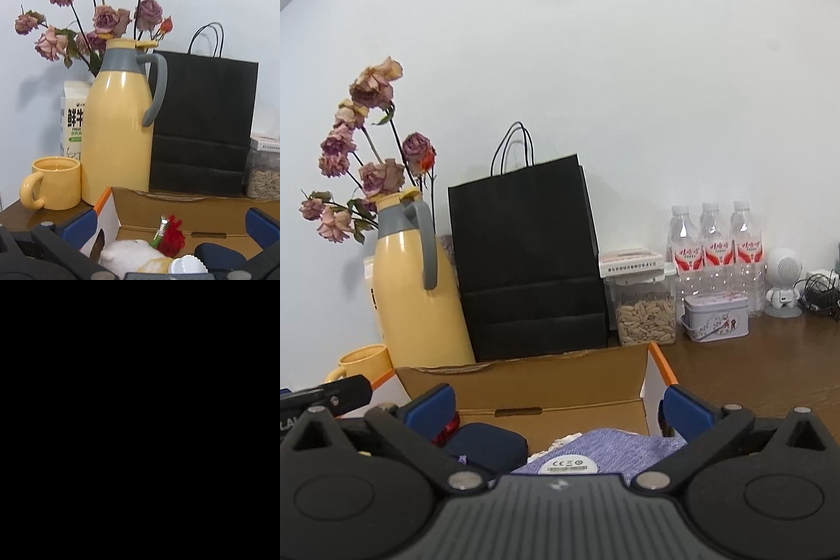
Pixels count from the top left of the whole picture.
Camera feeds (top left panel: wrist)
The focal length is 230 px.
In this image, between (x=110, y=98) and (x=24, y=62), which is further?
(x=24, y=62)

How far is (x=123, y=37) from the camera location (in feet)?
1.591

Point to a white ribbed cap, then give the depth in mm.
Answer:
[187, 264], 179 mm

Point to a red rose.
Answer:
(171, 239)

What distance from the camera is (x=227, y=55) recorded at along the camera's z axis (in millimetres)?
588

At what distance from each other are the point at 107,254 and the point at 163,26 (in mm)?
378

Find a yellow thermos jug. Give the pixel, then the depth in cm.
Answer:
(116,131), 40.0 cm

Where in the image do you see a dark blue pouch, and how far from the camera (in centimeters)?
[216, 253], 23.9 centimeters

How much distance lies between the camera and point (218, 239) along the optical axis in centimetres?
33.2

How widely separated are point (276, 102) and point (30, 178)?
640mm

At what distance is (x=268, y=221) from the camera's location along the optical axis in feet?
0.342

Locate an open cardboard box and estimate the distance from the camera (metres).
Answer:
(204, 208), 0.337 metres

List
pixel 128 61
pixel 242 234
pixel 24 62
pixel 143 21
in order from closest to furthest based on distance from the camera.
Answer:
pixel 242 234 → pixel 128 61 → pixel 143 21 → pixel 24 62

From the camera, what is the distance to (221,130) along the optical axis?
510 mm

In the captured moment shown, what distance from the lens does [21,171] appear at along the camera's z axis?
749mm

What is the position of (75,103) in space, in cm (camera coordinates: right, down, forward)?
(-14.2, -7.8, 49.0)

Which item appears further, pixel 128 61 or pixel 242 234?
pixel 128 61

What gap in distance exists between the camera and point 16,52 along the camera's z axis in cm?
69.2

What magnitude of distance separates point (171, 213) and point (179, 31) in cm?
49.2

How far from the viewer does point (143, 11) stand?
427 millimetres

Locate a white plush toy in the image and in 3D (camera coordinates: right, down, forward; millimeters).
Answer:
(126,250), at (-17, 115, 225)

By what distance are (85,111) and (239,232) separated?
1.126 feet

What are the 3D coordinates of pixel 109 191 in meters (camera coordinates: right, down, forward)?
(-0.045, 0.073, 0.333)
